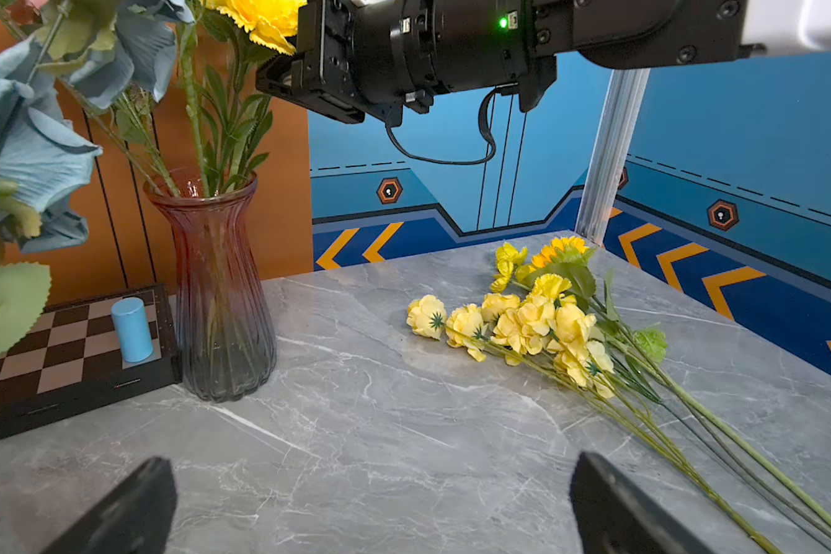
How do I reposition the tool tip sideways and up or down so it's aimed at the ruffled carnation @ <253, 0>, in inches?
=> 2.8 left and 3.8 up
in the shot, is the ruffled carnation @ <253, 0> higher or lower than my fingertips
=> Higher.
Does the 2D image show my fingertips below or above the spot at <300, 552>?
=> Above.
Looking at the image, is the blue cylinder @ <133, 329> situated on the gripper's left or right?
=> left
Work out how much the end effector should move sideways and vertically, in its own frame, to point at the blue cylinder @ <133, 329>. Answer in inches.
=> 9.7 left and 7.0 down
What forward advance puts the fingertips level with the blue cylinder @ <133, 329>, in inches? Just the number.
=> 10.9
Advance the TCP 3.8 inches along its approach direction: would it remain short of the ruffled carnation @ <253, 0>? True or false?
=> True.
